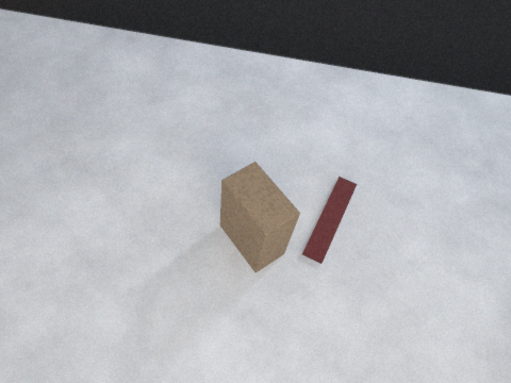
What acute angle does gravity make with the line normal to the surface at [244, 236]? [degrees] About 90°.
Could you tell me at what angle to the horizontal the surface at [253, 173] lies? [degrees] About 0°.
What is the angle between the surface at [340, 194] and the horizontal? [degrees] About 0°.
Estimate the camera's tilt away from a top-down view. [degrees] About 32°.
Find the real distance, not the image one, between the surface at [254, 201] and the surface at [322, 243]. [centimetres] About 9.4 cm.
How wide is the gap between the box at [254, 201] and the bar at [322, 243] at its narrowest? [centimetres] About 1.5 cm.
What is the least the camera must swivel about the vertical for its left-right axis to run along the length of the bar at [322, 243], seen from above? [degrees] About 64°.
